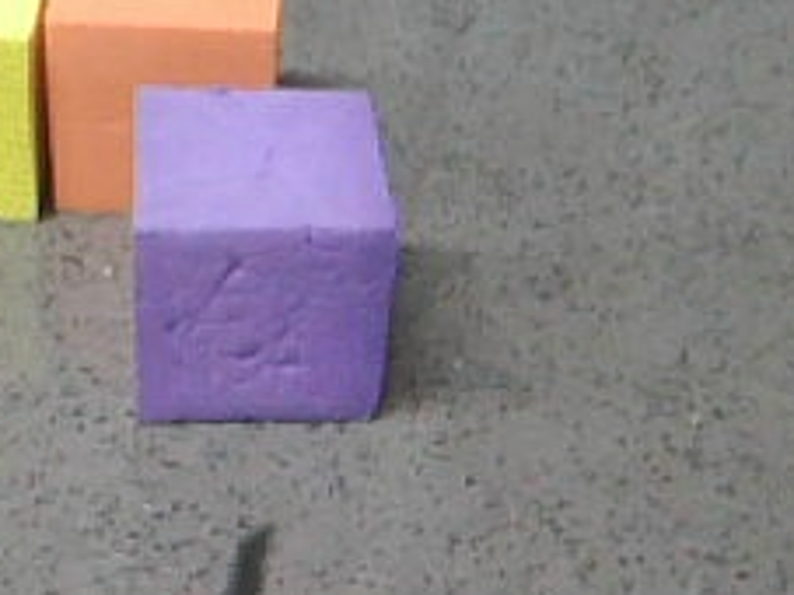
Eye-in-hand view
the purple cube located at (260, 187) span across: 5.7 cm.
